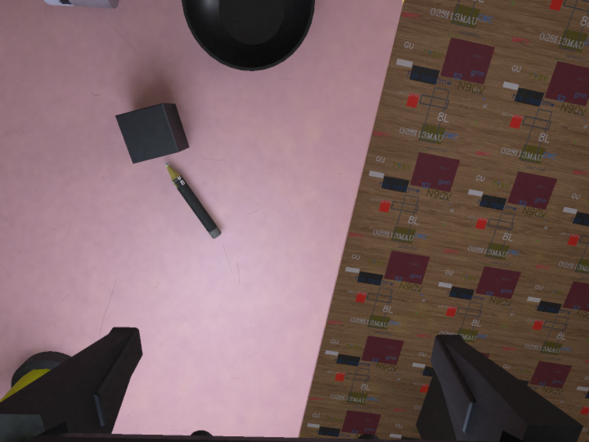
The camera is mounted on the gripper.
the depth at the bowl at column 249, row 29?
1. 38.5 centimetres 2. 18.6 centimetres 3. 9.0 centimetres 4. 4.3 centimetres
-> 1.
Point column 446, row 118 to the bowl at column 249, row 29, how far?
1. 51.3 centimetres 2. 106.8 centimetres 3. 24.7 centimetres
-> 2.
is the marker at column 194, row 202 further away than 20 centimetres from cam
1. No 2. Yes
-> 2.
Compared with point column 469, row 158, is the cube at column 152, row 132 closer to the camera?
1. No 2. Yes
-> 2.
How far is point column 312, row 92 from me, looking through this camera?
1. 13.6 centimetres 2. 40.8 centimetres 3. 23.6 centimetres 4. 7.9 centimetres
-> 2.
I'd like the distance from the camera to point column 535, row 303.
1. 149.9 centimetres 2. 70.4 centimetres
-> 1.
